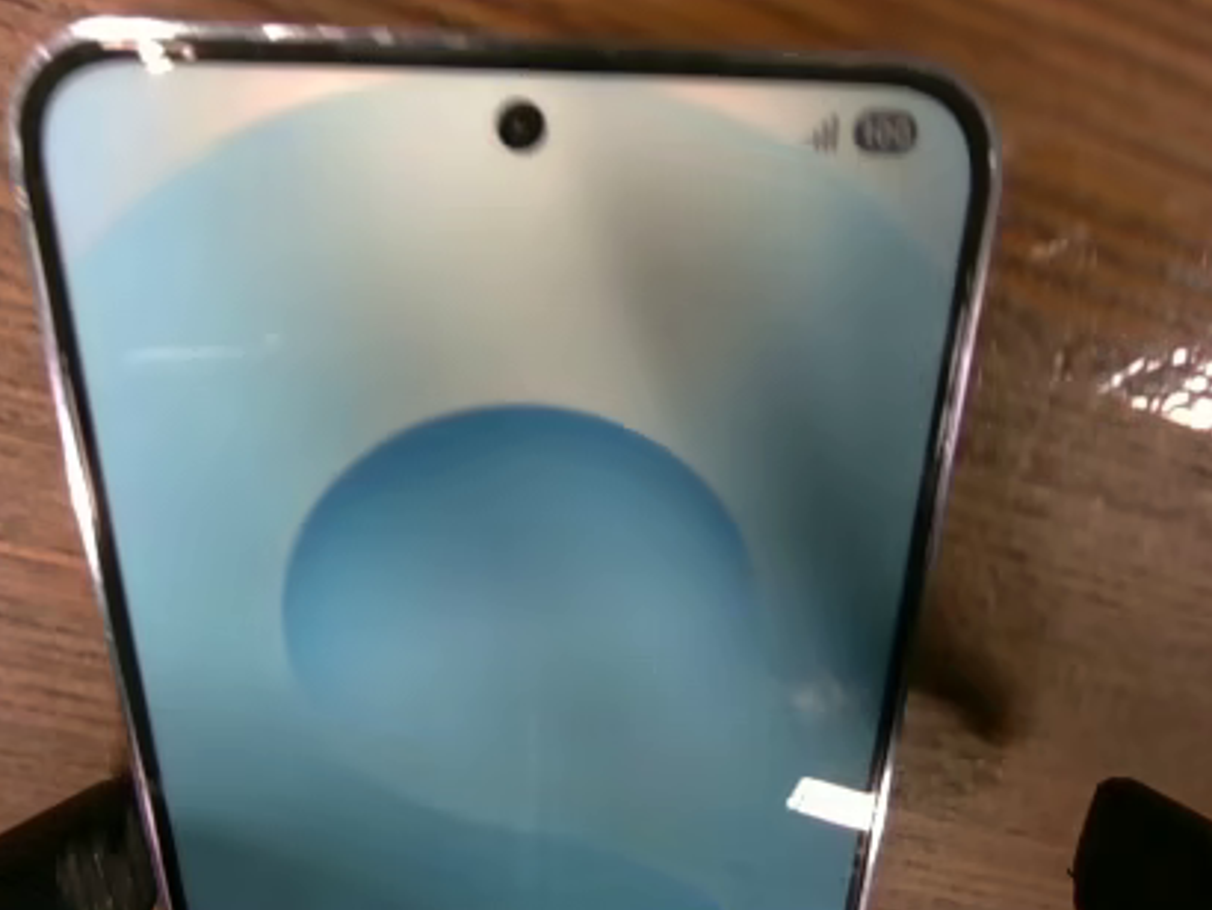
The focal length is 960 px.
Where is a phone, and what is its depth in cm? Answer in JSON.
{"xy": [509, 305], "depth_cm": 7.6}
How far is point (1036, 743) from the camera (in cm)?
10.3
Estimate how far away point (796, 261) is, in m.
0.076
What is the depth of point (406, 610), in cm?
8.5
